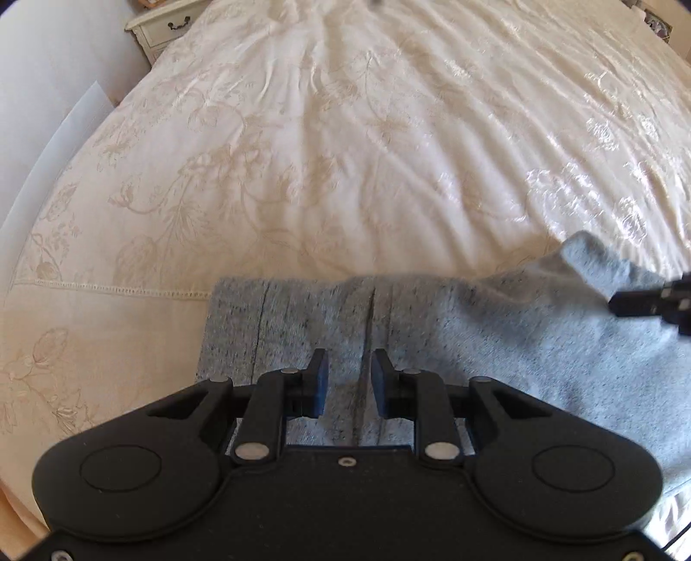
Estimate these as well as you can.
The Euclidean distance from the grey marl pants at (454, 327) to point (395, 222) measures 10 cm.
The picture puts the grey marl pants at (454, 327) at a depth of 18 cm.
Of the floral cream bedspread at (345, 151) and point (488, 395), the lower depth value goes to point (488, 395).
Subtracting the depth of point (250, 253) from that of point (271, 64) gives 11 cm.
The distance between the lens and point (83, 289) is 24 cm.
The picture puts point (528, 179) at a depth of 27 cm.
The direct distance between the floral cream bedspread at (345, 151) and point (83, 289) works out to 30 cm.
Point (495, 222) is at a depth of 25 cm.
